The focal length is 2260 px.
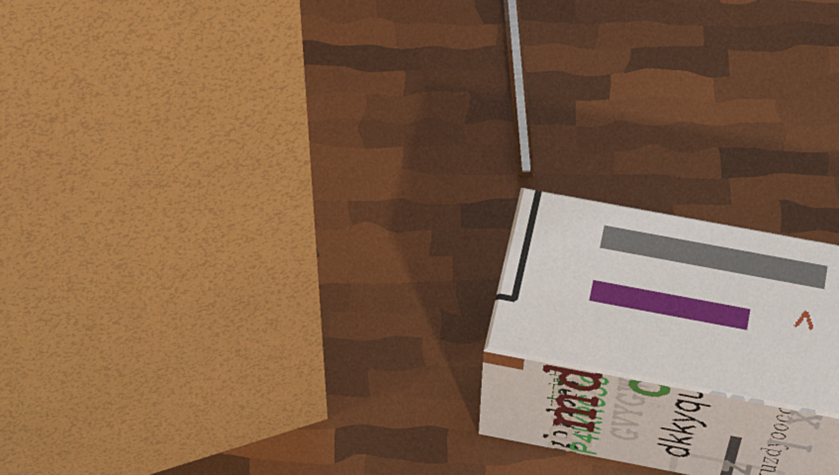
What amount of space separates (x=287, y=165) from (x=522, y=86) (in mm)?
152

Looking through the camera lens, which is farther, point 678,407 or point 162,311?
point 678,407

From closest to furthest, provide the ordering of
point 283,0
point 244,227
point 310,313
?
point 283,0
point 244,227
point 310,313

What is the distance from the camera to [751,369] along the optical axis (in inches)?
19.40

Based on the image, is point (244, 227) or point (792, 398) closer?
point (244, 227)

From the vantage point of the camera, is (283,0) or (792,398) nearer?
(283,0)

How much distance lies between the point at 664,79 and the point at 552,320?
0.11m

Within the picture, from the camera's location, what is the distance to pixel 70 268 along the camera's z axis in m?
0.44

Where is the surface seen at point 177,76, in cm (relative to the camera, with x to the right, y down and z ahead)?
(-4.3, -2.9, 40.3)

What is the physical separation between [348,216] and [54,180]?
155mm

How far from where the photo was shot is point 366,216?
1.846ft

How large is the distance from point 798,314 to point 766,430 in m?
0.03

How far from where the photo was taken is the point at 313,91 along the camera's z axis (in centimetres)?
58.3

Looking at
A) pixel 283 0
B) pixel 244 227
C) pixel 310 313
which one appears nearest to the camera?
pixel 283 0

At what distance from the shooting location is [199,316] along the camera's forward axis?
18.65 inches

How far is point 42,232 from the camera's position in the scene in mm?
428

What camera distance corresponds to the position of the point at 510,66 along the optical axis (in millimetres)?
584

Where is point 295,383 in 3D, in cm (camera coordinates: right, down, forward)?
(-2.8, 3.3, 51.3)

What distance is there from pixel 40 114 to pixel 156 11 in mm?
30

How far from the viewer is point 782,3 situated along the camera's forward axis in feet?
1.96

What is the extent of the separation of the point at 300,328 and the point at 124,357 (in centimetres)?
4.0

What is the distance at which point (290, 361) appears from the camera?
0.50 m

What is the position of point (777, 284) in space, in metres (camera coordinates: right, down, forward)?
(0.080, 0.010, 0.504)
